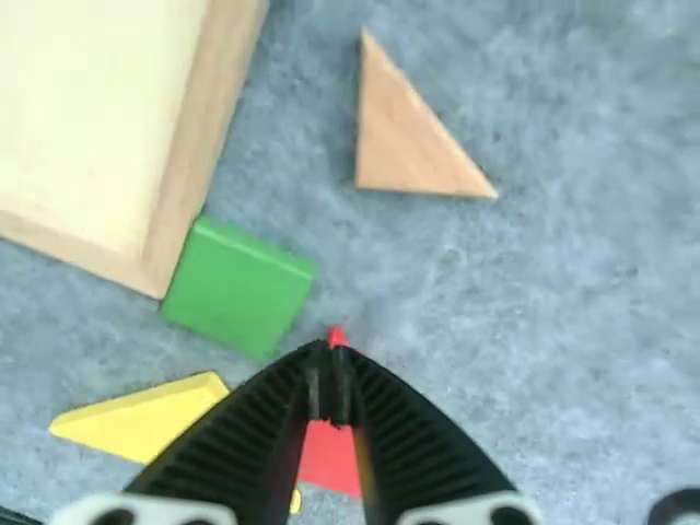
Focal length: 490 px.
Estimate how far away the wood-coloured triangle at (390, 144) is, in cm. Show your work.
Physical span ≈ 2.2 cm
Opposite edges: (354, 173), (432, 111)
Span in pixels = √((432 - 354)² + (173 - 111)²) = 100 px
Depth = focal length × physical span / span in pixels = 490 × 2.2 / 100 = 10.8 cm
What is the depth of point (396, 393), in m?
0.108
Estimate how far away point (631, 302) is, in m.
0.140
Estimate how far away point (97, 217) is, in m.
0.134
